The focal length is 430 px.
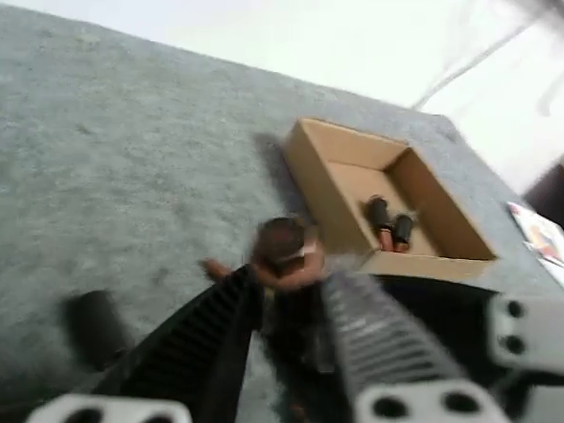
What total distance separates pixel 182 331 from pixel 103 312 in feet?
0.417

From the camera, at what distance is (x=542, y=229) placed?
583 mm

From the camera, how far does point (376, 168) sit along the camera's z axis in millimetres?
469

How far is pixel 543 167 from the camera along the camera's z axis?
44.89 inches

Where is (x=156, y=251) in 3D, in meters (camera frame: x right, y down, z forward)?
(-0.074, 0.024, 0.258)

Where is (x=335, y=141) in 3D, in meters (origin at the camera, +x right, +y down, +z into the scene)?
(0.052, -0.068, 0.418)

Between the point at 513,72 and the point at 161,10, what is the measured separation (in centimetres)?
63.6

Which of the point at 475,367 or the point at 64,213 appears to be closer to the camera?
the point at 475,367

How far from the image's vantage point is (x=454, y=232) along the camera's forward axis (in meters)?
0.410

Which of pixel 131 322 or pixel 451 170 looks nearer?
pixel 131 322

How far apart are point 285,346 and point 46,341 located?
13.3 cm

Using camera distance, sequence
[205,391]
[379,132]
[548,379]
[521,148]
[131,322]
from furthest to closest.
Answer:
1. [521,148]
2. [379,132]
3. [131,322]
4. [548,379]
5. [205,391]

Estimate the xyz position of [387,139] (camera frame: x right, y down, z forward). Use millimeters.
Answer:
(110, -75, 447)

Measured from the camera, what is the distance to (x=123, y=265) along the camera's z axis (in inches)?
9.48

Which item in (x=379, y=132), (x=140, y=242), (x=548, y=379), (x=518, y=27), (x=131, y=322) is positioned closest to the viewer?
(x=548, y=379)

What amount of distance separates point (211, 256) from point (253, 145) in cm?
14.9

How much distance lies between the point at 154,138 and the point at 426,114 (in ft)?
1.761

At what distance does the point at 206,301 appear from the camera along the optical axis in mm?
106

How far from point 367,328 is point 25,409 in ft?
0.477

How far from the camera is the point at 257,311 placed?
115 mm

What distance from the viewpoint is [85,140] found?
29.6cm

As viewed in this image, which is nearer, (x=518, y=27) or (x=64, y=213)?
(x=64, y=213)

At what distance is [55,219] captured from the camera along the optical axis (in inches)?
9.50
